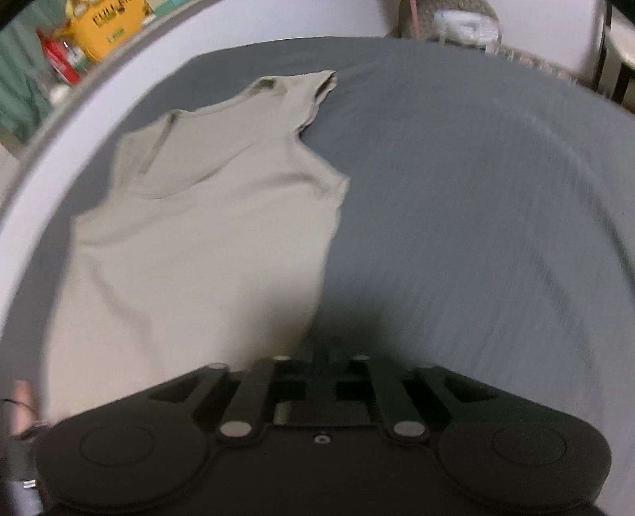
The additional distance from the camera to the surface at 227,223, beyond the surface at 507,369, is 92 mm.
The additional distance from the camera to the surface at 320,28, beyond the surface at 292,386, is 746 mm.
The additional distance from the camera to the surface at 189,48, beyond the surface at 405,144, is 311 mm.
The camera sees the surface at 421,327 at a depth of 182 mm.
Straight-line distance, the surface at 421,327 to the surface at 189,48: 851 mm.
